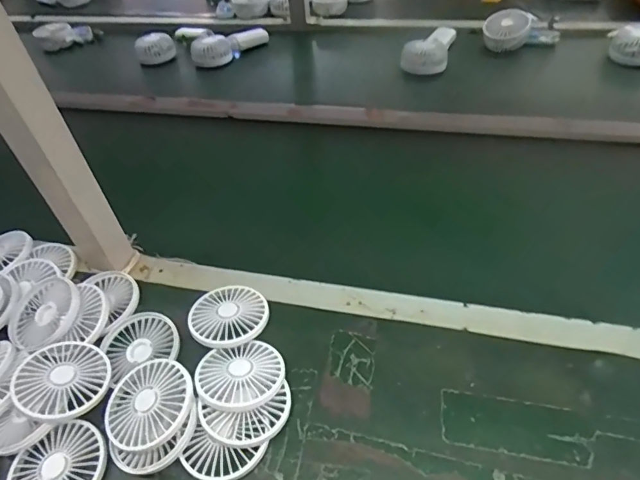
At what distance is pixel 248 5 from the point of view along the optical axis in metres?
1.161

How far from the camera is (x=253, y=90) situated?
991 millimetres

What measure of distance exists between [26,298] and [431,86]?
80.2 cm

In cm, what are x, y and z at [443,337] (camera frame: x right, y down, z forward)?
(13.2, 10.5, 48.5)

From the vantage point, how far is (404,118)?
2.525 feet

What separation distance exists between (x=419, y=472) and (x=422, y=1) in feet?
4.157

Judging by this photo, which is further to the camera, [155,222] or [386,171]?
[155,222]

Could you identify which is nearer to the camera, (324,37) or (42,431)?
(42,431)

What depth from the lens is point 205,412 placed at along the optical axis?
429 mm

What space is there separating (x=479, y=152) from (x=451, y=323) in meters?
0.409

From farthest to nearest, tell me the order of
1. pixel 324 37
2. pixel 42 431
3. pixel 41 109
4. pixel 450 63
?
1. pixel 324 37
2. pixel 450 63
3. pixel 42 431
4. pixel 41 109

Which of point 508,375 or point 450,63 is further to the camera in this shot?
point 450,63

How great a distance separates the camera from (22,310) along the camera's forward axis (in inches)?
20.69

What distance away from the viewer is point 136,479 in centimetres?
41.1

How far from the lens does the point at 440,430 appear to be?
0.422m

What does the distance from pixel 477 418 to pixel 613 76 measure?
0.813m

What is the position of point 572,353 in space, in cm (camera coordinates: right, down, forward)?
(25.5, 11.5, 45.9)

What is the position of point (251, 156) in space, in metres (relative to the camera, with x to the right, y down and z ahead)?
(-0.145, -0.175, 0.945)

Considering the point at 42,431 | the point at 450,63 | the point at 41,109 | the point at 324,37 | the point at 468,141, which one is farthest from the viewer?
the point at 324,37

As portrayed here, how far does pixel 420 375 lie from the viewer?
1.499 ft

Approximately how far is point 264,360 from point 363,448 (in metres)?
0.126

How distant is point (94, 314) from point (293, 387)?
24.8cm

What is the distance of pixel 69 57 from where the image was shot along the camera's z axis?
1143 millimetres
